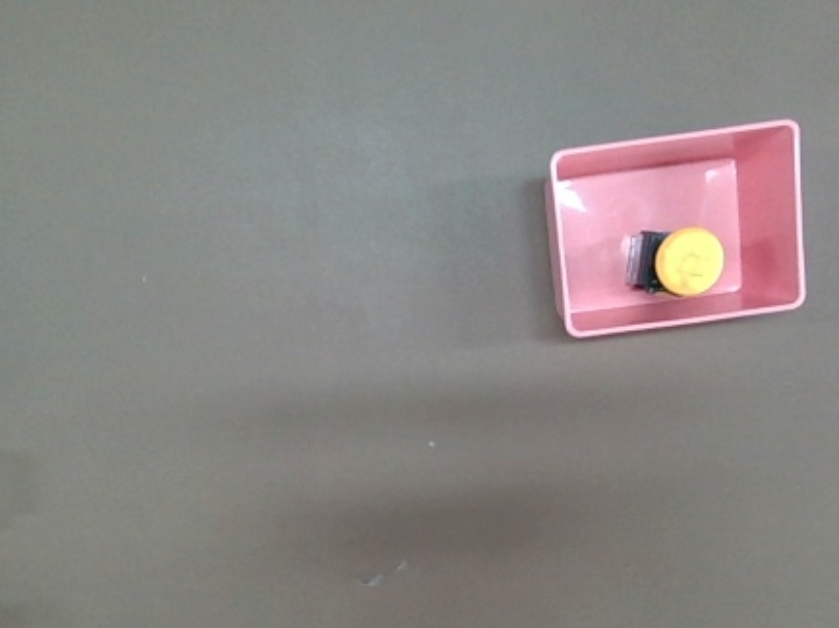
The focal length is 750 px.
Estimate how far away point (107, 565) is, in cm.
55.4
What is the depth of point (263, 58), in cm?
48.7
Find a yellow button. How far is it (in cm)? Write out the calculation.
Pixel: (689, 263)
Edges: (656, 261), (722, 261)
Size in pixels = 722 - 656 = 66 px
Actual size ≈ 3.8 cm
Depth = focal length · actual size / size in pixels = 750 · 3.8 / 66 = 43.2 cm
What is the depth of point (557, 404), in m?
0.529
